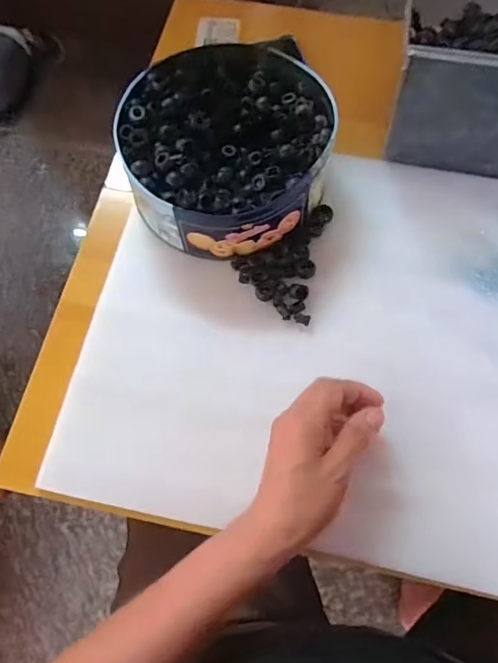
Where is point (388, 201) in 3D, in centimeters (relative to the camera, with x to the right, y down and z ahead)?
(13.1, -12.3, 47.5)

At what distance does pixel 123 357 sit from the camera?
1.470 feet

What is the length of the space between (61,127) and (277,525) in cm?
132.2

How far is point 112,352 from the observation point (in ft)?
1.463

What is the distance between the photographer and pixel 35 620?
826 millimetres

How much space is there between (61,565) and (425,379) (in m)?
0.714

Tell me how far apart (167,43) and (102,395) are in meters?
0.431

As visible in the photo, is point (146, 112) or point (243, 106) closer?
point (146, 112)

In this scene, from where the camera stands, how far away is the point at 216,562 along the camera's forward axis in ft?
1.108

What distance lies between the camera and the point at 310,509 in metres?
0.331

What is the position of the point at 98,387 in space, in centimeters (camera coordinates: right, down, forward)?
(-13.0, 4.8, 43.6)

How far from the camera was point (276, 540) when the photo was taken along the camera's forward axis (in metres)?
0.331

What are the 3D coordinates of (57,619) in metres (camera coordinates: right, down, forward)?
(-0.312, 0.468, 0.820)

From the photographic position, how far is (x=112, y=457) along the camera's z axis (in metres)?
0.428

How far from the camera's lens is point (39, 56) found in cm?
125.6

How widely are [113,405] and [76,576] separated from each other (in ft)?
1.808

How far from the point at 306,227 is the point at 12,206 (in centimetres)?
93.9

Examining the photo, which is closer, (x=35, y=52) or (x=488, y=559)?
(x=488, y=559)

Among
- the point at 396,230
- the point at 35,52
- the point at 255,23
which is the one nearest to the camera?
the point at 396,230

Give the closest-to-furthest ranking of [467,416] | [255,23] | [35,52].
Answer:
[467,416] → [255,23] → [35,52]

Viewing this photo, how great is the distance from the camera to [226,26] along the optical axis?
60.5 centimetres

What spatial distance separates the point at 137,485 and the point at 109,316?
0.149 metres

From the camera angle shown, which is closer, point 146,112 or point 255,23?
point 146,112
